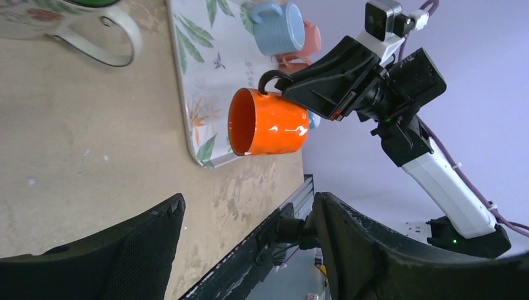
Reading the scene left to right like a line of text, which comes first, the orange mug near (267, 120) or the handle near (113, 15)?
the handle

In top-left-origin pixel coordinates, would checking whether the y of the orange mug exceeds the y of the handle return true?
yes

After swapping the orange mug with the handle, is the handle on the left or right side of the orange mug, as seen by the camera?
right

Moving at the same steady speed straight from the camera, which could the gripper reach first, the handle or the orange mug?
the handle

